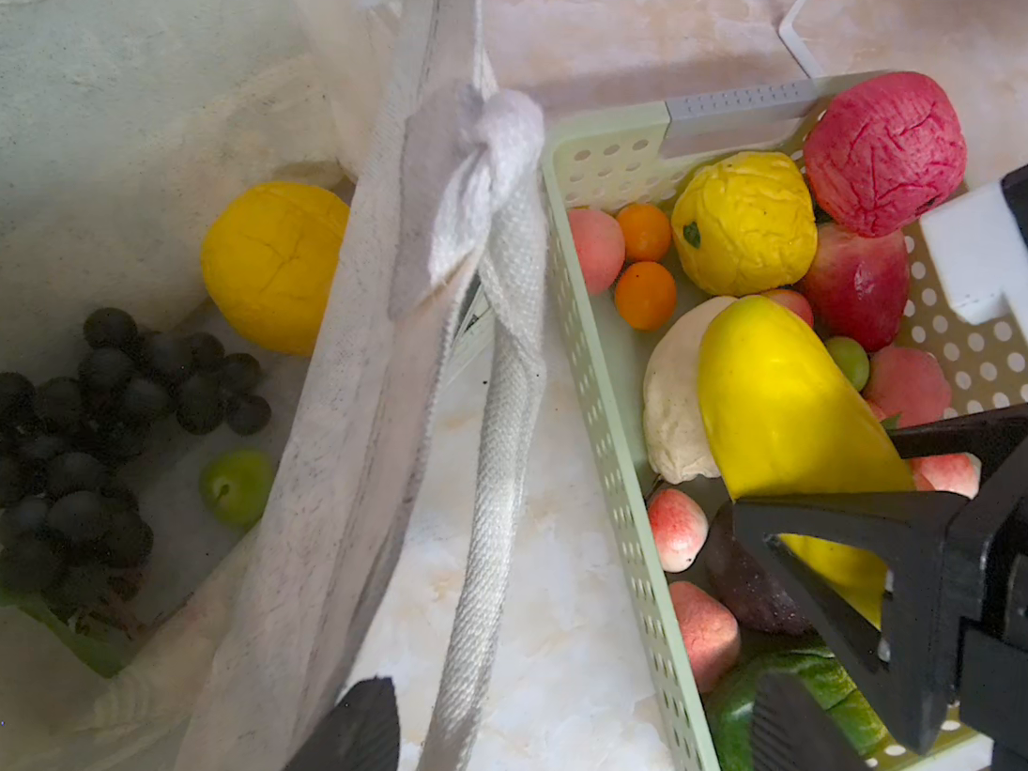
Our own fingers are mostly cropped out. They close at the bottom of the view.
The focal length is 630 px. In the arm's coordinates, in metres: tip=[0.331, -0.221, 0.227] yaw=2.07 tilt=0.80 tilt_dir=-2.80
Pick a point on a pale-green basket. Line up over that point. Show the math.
Pale-green basket: pixel (586, 161)
Going straight down, the gripper lands at: (492, 625)
Gap right in the picture ≈ 0.035 m
Gap up in the picture ≈ 0.193 m
Picture right, in the arm's axes = (cos(yaw), sin(yaw)) = (cos(2.07), sin(2.07)) = (-0.479, 0.878)
Picture up, in the arm's axes = (-sin(yaw), cos(yaw)) = (-0.878, -0.479)
Move = gap right * picture right + gap up * picture up = 0.035 * (-0.479, 0.878) + 0.193 * (-0.878, -0.479) = (-0.186, -0.062) m
Goal = tip + move = (0.331, -0.221) + (-0.186, -0.062) = (0.145, -0.283) m
Distance to move = sqrt((-0.186)^2 + (-0.062)^2) = 0.196 m
Lined up to begin with (within 0.02 m)? 0.196 >= 0.02, so no
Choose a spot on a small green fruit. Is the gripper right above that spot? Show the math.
Small green fruit: pixel (237, 488)
Going straight down, the gripper lands at: (492, 625)
Gap right in the picture ≈ -0.113 m
Gap up in the picture ≈ 0.055 m
Picture right, in the arm's axes = (cos(yaw), sin(yaw)) = (cos(2.07), sin(2.07)) = (-0.479, 0.878)
Picture up, in the arm's axes = (-sin(yaw), cos(yaw)) = (-0.878, -0.479)
Move = gap right * picture right + gap up * picture up = -0.113 * (-0.479, 0.878) + 0.055 * (-0.878, -0.479) = (0.006, -0.126) m
Goal = tip + move = (0.331, -0.221) + (0.006, -0.126) = (0.337, -0.347) m
Distance to move = sqrt(0.006^2 + (-0.126)^2) = 0.126 m
Lined up (within 0.02 m)? 0.126 >= 0.02, so no
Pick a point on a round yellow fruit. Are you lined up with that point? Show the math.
Round yellow fruit: pixel (274, 265)
Going straight down, the gripper lands at: (492, 625)
Gap right in the picture ≈ -0.096 m
Gap up in the picture ≈ 0.132 m
Picture right, in the arm's axes = (cos(yaw), sin(yaw)) = (cos(2.07), sin(2.07)) = (-0.479, 0.878)
Picture up, in the arm's axes = (-sin(yaw), cos(yaw)) = (-0.878, -0.479)
Move = gap right * picture right + gap up * picture up = -0.096 * (-0.479, 0.878) + 0.132 * (-0.878, -0.479) = (-0.070, -0.148) m
Goal = tip + move = (0.331, -0.221) + (-0.070, -0.148) = (0.261, -0.369) m
Distance to move = sqrt((-0.070)^2 + (-0.148)^2) = 0.164 m
Lined up (within 0.02 m)? 0.164 >= 0.02, so no
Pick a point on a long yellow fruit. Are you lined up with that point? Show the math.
Long yellow fruit: pixel (781, 406)
Going straight down, the gripper lands at: (492, 625)
Gap right in the picture ≈ 0.086 m
Gap up in the picture ≈ 0.069 m
Picture right, in the arm's axes = (cos(yaw), sin(yaw)) = (cos(2.07), sin(2.07)) = (-0.479, 0.878)
Picture up, in the arm's axes = (-sin(yaw), cos(yaw)) = (-0.878, -0.479)
Move = gap right * picture right + gap up * picture up = 0.086 * (-0.479, 0.878) + 0.069 * (-0.878, -0.479) = (-0.102, 0.042) m
Goal = tip + move = (0.331, -0.221) + (-0.102, 0.042) = (0.229, -0.179) m
Distance to move = sqrt((-0.102)^2 + 0.042^2) = 0.110 m
Lined up (within 0.02 m)? 0.110 >= 0.02, so no
